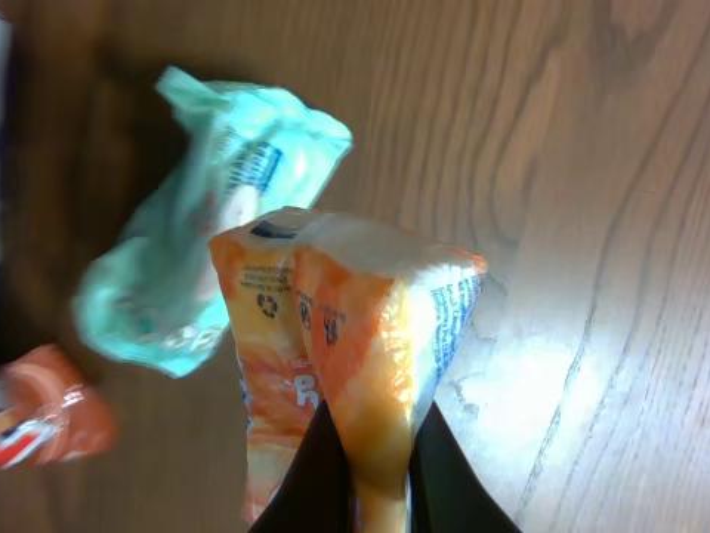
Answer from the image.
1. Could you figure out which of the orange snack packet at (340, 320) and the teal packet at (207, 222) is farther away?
The teal packet.
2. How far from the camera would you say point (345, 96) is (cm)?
About 21.3 cm.
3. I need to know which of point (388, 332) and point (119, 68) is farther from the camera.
Point (119, 68).
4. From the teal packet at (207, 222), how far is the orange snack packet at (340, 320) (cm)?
About 10.6 cm.
